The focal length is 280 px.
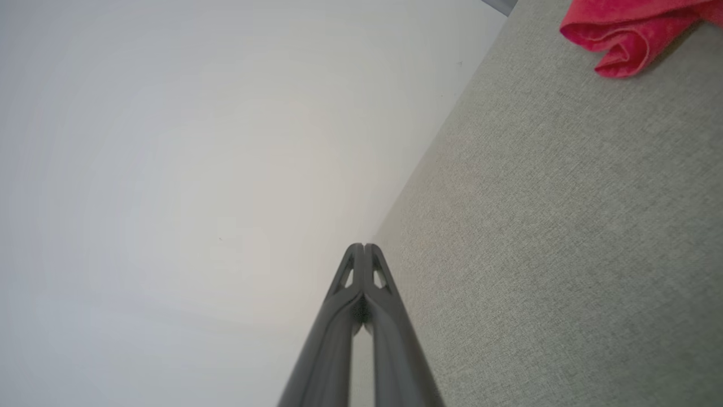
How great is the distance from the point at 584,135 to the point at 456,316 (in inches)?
6.13

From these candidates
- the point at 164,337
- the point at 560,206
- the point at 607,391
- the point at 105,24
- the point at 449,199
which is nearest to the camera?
the point at 607,391

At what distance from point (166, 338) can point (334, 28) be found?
83.7cm

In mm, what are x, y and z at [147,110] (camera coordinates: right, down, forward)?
(-399, -209, 506)

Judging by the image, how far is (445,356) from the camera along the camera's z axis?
0.226 metres

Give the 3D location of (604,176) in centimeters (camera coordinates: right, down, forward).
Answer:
(13.6, -2.6, 15.2)

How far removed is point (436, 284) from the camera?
26.5cm

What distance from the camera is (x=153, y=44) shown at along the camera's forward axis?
1.503 ft

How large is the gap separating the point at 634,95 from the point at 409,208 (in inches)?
10.13

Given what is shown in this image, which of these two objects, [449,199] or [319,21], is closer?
[449,199]

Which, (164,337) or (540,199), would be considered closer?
(540,199)

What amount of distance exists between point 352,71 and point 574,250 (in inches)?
20.38

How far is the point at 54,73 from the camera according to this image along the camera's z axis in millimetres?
445

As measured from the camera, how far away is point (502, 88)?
0.268 metres

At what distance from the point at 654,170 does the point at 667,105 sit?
3.4 cm

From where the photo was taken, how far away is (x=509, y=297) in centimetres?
18.7

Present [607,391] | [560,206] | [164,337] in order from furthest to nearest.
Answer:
1. [164,337]
2. [560,206]
3. [607,391]

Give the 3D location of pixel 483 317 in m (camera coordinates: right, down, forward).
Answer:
(0.089, 0.068, 0.202)

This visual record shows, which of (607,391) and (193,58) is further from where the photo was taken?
(193,58)

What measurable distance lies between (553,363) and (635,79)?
0.542 ft

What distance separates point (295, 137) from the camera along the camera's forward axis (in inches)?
22.37

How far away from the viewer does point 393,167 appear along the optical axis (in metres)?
0.649

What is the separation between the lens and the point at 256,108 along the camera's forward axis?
1.770ft
